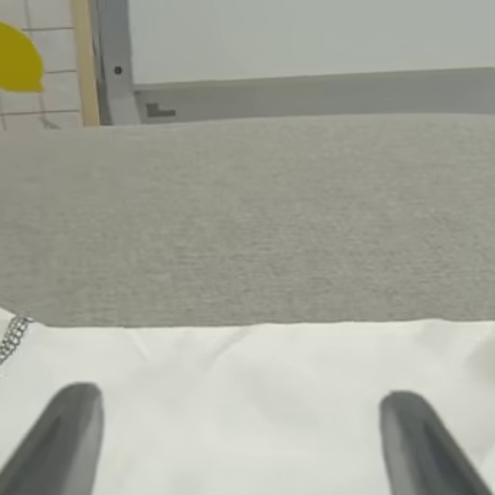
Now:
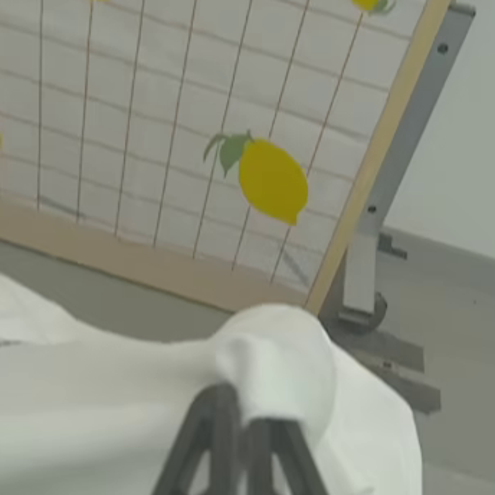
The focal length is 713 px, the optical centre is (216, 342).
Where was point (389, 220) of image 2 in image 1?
[137, 78]
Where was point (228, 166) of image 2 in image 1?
out of view
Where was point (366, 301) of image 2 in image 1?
hidden
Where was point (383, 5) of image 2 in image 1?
out of view
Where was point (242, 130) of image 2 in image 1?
out of view
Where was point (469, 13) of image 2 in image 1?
out of view
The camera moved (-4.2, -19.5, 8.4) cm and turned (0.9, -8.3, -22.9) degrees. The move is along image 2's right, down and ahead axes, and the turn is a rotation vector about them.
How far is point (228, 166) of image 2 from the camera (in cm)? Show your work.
Match in image 1: out of view, so can't triangulate
Depth ≈ 76.4 cm
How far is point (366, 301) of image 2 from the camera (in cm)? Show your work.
Match in image 1: hidden, so can't triangulate
Depth ≈ 85.4 cm
